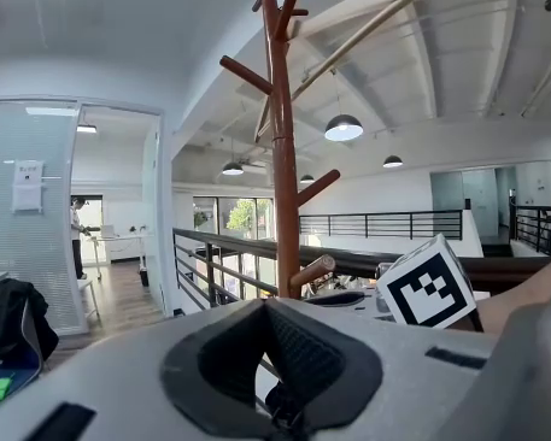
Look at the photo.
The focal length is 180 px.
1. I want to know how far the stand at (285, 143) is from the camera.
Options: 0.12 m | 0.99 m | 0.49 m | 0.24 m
0.24 m
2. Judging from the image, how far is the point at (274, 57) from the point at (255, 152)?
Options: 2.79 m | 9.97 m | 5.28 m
5.28 m
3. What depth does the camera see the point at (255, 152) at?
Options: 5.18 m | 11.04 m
5.18 m
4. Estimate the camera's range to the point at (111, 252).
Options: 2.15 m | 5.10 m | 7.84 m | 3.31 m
3.31 m
